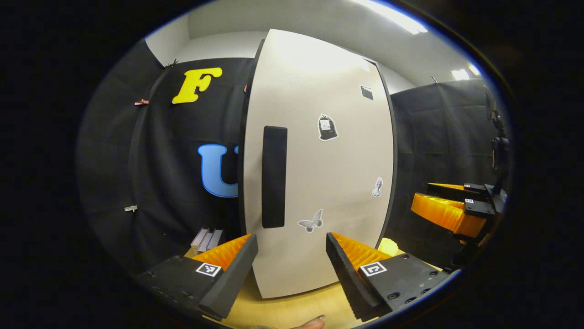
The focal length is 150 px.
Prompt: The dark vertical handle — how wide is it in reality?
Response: 1.6 inches

